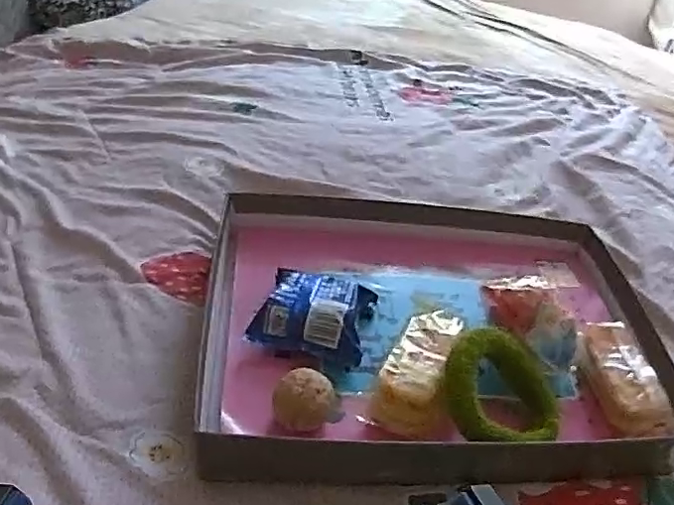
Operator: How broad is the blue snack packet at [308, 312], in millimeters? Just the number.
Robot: 59
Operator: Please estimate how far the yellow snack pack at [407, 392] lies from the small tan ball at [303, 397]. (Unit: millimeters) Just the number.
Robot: 56
